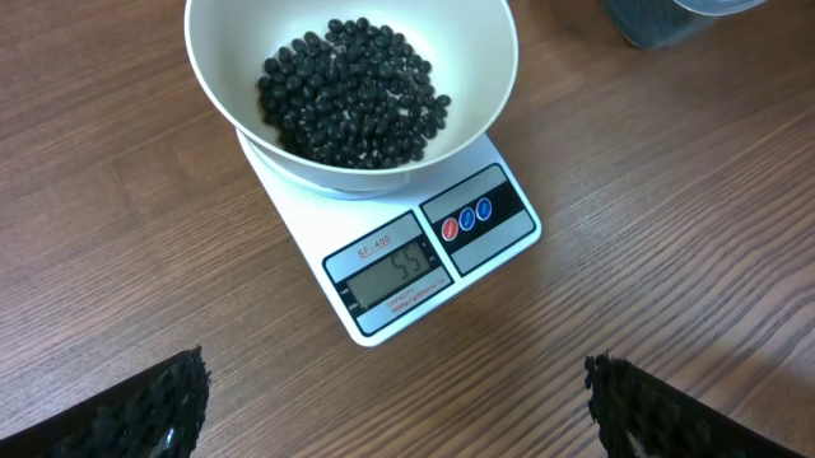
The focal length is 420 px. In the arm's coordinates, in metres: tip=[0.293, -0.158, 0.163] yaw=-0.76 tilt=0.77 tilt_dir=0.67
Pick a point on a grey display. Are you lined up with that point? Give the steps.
Grey display: pixel (392, 271)
Spot straight below the gripper: (370, 365)
Error right in the image ≈ 0.011 m
Error up in the image ≈ 0.056 m
Image right, in the arm's axes = (cos(yaw), sin(yaw)) = (cos(-0.76), sin(-0.76)) = (0.725, -0.689)
Image up, in the arm's axes = (-sin(yaw), cos(yaw)) = (0.689, 0.725)
Move = error right · image right + error up · image up = 0.011 · (0.725, -0.689) + 0.056 · (0.689, 0.725) = (0.047, 0.033) m
New position = tip + move = (0.293, -0.158) + (0.047, 0.033) = (0.340, -0.125) m
Length of the move = √(0.047² + 0.033²) = 0.057 m
Lined up (within 0.02 m)? 0.057 ≥ 0.02, so no
